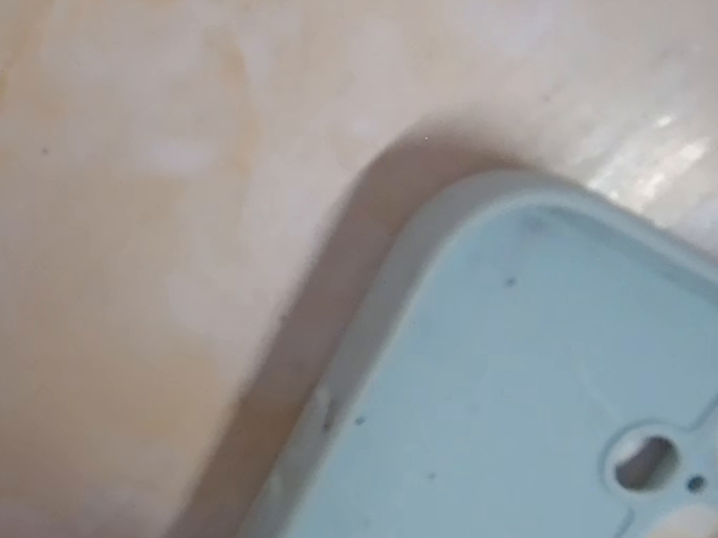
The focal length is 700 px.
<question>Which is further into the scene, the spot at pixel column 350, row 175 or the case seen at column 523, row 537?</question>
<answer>The case seen at column 523, row 537.</answer>
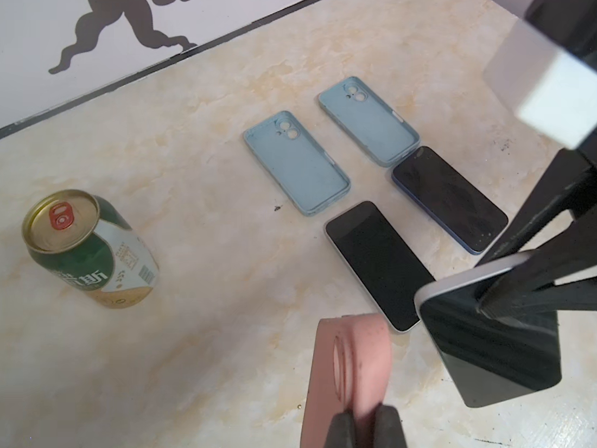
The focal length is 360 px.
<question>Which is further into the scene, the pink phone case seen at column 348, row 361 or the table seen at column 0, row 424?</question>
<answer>The table.</answer>
